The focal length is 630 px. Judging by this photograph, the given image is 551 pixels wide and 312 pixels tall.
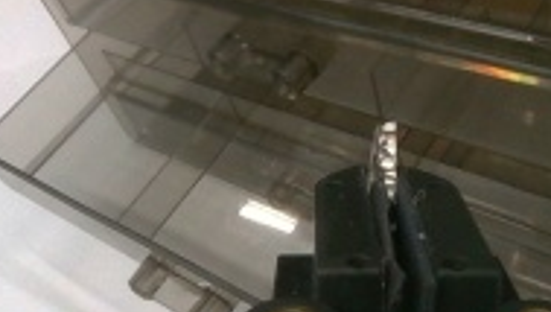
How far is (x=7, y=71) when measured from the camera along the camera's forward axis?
0.392 meters

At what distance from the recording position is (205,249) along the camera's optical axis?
25.8cm

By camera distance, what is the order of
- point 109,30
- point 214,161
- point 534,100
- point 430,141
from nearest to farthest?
point 534,100 < point 430,141 < point 109,30 < point 214,161

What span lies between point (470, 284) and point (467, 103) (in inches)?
3.42

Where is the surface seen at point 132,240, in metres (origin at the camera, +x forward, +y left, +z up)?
(0.191, 0.042, -0.025)

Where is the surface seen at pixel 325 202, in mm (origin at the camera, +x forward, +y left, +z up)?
(97, -8, -7)

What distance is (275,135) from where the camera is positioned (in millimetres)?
237

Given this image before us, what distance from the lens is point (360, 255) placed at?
0.267 ft

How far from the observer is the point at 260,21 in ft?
0.587

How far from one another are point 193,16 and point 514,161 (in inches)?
4.14

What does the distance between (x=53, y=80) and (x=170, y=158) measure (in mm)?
63

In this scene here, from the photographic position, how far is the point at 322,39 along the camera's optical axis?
0.554 feet

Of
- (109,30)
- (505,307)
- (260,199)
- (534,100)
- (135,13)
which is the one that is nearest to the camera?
(505,307)

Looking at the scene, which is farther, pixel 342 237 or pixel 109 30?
pixel 109 30

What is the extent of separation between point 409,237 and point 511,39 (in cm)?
7.3

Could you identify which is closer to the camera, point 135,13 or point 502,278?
point 502,278

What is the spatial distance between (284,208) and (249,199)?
0.057ft

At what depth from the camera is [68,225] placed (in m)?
0.290

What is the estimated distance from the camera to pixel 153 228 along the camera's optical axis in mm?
273

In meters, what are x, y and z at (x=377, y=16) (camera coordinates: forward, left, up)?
(0.158, -0.026, 0.035)

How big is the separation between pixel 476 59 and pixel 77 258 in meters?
0.198

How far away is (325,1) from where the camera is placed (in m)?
0.169
